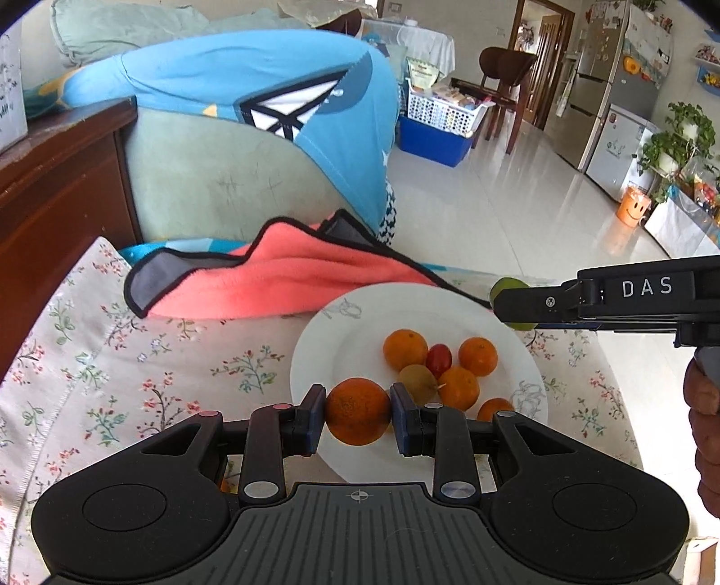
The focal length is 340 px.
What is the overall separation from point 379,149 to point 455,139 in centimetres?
141.2

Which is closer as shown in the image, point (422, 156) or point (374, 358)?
point (374, 358)

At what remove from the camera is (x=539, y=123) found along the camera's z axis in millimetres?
3267

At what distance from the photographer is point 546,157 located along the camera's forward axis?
2327 millimetres

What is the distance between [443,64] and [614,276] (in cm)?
237.4

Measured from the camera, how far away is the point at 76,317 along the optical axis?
224 mm

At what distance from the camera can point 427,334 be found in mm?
286

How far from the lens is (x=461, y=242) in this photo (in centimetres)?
104.9

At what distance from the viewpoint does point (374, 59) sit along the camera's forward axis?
0.248m

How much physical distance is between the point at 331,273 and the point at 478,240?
907 mm

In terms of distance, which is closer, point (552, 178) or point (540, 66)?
point (552, 178)

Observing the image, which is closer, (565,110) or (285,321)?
(285,321)

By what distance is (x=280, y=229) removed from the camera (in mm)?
304

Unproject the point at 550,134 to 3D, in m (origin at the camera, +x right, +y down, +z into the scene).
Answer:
(2.007, -1.879, 2.799)

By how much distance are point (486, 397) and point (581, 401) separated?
11.2 centimetres

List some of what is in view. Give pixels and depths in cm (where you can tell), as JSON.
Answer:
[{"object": "red cherry tomato", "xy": [439, 358], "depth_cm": 24.9}, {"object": "white plate", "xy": [324, 355], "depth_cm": 25.1}, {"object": "mango", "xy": [504, 284]}, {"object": "floral cloth", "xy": [112, 360], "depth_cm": 22.9}, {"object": "brown wooden cabinet", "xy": [54, 189]}, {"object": "brownish-green kiwi", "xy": [417, 382], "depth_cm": 22.6}]

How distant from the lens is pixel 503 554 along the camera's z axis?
0.136 feet

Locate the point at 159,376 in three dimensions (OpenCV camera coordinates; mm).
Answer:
(-158, 51, 226)
